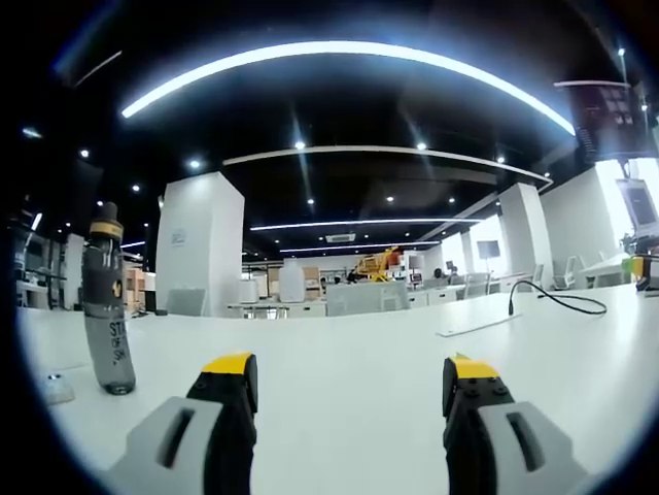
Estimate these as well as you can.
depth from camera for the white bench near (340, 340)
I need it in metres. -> ~0.56 m
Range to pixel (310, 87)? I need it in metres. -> ~1.86 m
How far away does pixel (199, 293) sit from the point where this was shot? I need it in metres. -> ~1.12 m
